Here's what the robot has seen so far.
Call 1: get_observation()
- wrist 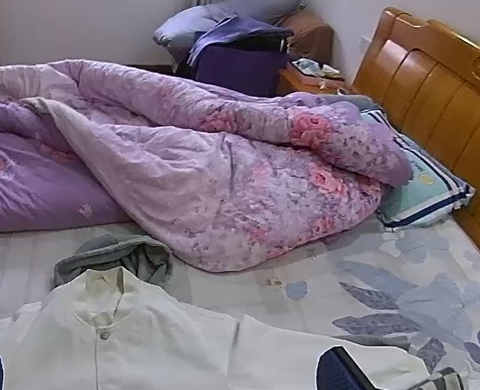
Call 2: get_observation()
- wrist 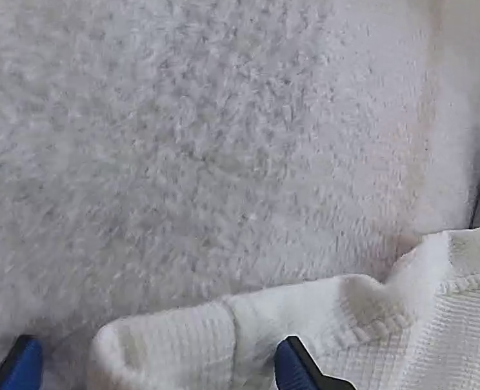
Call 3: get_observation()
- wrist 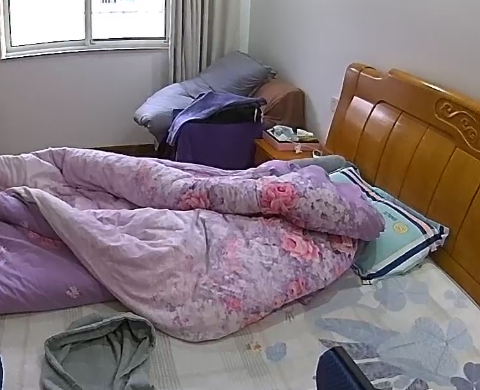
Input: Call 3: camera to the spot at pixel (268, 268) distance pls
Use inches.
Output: 43.6
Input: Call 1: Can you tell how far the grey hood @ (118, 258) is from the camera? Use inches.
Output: 34.9
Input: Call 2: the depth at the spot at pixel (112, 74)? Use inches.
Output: 4.6
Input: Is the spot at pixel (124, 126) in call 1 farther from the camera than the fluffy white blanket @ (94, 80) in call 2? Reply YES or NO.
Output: YES
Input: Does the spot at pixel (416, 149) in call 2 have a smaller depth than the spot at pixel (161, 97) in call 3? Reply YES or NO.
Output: YES
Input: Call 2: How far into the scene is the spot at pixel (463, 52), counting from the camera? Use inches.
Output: 7.8
